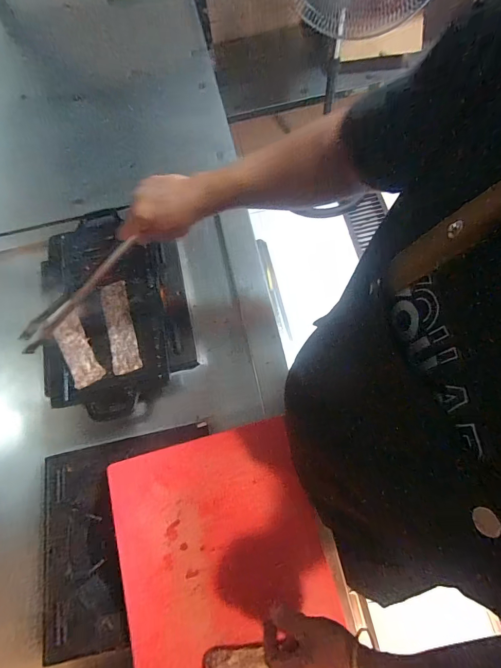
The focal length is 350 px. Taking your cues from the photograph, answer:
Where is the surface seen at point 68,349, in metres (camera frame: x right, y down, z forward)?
(-0.340, 0.029, 0.652)

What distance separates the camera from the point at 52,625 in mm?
522

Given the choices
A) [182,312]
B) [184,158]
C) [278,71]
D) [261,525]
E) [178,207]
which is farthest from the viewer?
[184,158]

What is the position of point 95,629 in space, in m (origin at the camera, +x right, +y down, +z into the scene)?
(-0.234, 0.446, 0.527)

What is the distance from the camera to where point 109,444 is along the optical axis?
63.3 centimetres

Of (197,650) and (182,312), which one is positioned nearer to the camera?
(197,650)

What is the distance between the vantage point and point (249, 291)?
73.4 cm

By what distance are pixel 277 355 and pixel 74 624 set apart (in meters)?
0.53

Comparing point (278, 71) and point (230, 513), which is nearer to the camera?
point (230, 513)

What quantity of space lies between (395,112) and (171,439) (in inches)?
71.12

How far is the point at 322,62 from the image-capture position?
1448 millimetres

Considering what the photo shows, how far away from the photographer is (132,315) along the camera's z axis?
0.67 m

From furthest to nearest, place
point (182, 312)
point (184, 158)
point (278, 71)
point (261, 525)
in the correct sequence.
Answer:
point (184, 158), point (278, 71), point (182, 312), point (261, 525)

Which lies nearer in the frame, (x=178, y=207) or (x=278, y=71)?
(x=178, y=207)

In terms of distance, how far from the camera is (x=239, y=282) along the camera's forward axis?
29.21 inches

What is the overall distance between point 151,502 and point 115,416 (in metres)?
0.17

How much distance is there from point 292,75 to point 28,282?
136.9 cm

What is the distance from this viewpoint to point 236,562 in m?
0.53

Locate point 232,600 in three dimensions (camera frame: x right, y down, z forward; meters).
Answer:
(-0.027, 0.391, 0.512)

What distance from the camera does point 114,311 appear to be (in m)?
0.67

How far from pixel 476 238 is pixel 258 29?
1.29m

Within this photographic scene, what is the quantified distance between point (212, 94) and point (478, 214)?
132.6 centimetres

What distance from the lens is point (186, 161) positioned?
5.598ft
